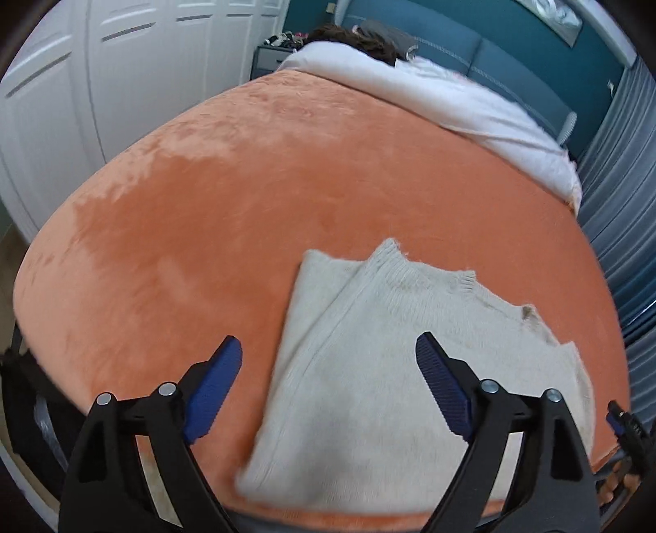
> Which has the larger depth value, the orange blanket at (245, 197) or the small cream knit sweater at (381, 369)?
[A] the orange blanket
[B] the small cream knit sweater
[A]
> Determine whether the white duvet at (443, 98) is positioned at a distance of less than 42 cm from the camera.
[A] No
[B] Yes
[A]
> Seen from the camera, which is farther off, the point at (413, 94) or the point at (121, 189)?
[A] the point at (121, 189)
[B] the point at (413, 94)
[B]
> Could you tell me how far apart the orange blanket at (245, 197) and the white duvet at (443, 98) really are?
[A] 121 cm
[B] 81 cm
[B]
